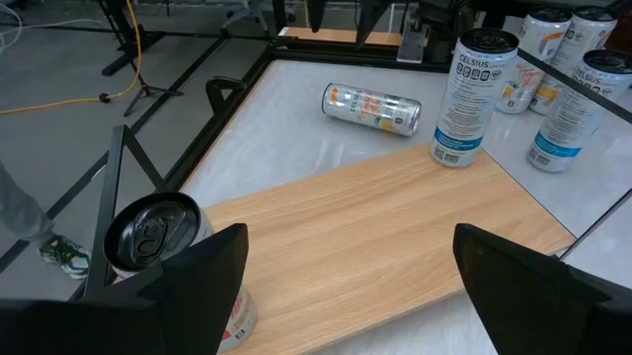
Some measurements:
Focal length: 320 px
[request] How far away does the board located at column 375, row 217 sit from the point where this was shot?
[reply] 37.0 centimetres
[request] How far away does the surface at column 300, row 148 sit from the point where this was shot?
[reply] 52.8 centimetres
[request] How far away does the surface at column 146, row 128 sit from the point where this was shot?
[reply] 204.7 centimetres
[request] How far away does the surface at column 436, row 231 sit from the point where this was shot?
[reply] 35.2 centimetres
